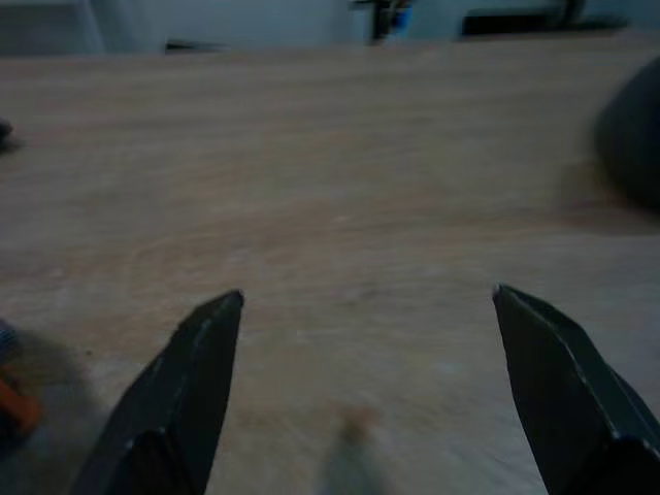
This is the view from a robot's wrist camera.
Q1. Which object lies further away from the lens, the spot at (x=308, y=353) or the spot at (x=573, y=383)?
A1. I think the spot at (x=308, y=353).

Q2. Could you work out the distance between the spot at (x=211, y=303) and the spot at (x=308, y=353), in cm? Round it.
A2. About 9 cm, straight-line.

Q3. Say whether the spot at (x=136, y=219) sits closer to the lens than the spot at (x=408, y=325) does.
A3. No

